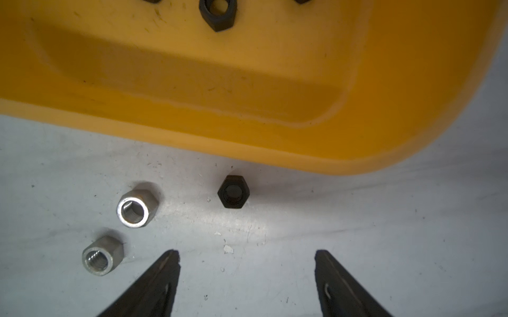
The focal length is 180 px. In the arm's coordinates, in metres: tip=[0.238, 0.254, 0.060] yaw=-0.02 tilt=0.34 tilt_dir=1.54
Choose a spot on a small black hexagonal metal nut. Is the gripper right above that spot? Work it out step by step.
Small black hexagonal metal nut: at (233, 193)
Going straight down, the gripper lands at: (248, 219)
Gap right in the picture ≈ -0.011 m
Gap up in the picture ≈ 0.021 m
Picture right, in the arm's axes = (cos(yaw), sin(yaw)) = (cos(-0.02), sin(-0.02)) = (1.000, -0.020)
Picture up, in the arm's axes = (-sin(yaw), cos(yaw)) = (0.020, 1.000)
Move = gap right * picture right + gap up * picture up = -0.011 * (1.000, -0.020) + 0.021 * (0.020, 1.000) = (-0.011, 0.021) m
Target = tip + move = (0.238, 0.254) + (-0.011, 0.021) = (0.227, 0.275) m
Length of the move = sqrt((-0.011)^2 + 0.021^2) = 0.024 m
Lined up (within 0.02 m)? 0.024 >= 0.02, so no
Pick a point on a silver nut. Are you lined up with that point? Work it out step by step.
Silver nut: at (103, 254)
Going straight down, the gripper lands at: (248, 219)
Gap right in the picture ≈ -0.115 m
Gap up in the picture ≈ -0.025 m
Picture right, in the arm's axes = (cos(yaw), sin(yaw)) = (cos(-0.02), sin(-0.02)) = (1.000, -0.020)
Picture up, in the arm's axes = (-sin(yaw), cos(yaw)) = (0.020, 1.000)
Move = gap right * picture right + gap up * picture up = -0.115 * (1.000, -0.020) + (-0.025) * (0.020, 1.000) = (-0.116, -0.023) m
Target = tip + move = (0.238, 0.254) + (-0.116, -0.023) = (0.122, 0.231) m
Length of the move = sqrt((-0.116)^2 + (-0.023)^2) = 0.118 m
Lined up (within 0.02 m)? 0.118 >= 0.02, so no
